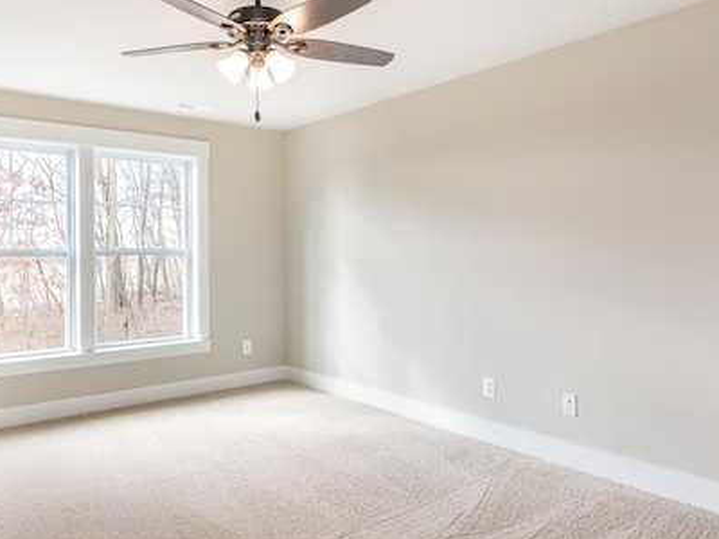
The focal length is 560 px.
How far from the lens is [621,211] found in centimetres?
323

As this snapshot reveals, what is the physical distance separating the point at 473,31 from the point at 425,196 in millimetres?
1372

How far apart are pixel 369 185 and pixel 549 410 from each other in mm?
2206

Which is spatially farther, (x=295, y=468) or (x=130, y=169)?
(x=130, y=169)

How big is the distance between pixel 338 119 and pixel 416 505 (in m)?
3.30

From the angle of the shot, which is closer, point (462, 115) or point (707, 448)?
point (707, 448)

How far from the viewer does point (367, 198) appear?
4.72m

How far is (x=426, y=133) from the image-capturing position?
13.9 ft

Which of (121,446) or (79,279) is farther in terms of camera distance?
(79,279)

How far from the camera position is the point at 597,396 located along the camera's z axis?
3.36 metres

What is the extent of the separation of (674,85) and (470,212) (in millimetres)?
1394

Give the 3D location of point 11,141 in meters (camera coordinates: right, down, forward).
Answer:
(-2.63, -0.97, 3.95)

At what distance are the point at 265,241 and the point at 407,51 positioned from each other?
103 inches

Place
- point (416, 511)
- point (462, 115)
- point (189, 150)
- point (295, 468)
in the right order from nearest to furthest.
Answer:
point (416, 511) → point (295, 468) → point (462, 115) → point (189, 150)

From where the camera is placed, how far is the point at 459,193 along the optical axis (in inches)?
159

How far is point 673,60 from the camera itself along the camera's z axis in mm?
3002

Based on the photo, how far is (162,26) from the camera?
9.34 feet

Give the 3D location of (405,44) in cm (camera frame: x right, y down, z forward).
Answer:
(26, -132, 327)

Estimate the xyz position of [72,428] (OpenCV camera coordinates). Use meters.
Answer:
(-2.11, 1.16, 3.94)

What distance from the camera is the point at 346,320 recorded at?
4937mm

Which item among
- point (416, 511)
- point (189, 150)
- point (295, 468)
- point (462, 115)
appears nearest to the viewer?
point (416, 511)

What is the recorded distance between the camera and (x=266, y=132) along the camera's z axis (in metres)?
5.43

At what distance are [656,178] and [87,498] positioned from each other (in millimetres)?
3430
